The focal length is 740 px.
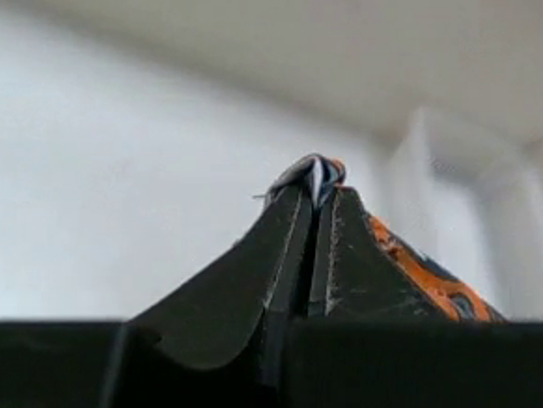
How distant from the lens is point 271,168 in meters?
0.942

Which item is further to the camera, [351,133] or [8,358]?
[351,133]

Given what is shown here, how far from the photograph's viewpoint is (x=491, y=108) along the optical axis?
1.055 meters

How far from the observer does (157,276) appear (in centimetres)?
78.5

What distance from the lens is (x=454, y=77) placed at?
98.4 cm

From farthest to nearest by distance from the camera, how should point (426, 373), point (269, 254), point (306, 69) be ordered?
point (306, 69)
point (269, 254)
point (426, 373)

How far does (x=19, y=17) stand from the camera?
2.694ft

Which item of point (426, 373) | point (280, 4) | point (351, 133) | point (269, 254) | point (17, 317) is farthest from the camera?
point (351, 133)

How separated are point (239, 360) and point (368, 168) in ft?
3.289

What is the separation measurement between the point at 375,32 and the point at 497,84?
0.733 ft

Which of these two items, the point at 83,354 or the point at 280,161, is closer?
the point at 83,354

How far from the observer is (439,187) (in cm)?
112.9

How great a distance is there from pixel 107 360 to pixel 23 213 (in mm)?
732

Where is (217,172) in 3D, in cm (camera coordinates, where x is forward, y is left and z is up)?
(88.7, 6.3, 3.9)

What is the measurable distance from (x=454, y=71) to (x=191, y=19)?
0.363 metres

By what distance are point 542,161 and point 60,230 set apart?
754 mm

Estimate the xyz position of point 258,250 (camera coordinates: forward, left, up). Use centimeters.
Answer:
(10.8, 0.2, -0.6)

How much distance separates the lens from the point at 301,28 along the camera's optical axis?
2.900ft

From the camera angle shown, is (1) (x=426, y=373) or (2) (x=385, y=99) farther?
(2) (x=385, y=99)

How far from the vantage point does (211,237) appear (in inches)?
33.28

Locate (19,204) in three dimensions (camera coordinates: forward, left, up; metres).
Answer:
(0.734, 0.240, 0.002)

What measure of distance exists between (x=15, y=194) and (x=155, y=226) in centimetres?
14.7

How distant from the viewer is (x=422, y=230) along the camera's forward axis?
0.986 m
